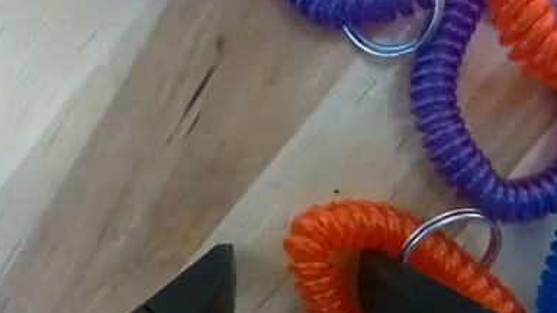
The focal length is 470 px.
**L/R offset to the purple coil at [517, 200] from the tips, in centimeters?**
Probably 3.8 centimeters to the right.

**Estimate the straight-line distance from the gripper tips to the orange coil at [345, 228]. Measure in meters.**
Distance is 0.029 meters.

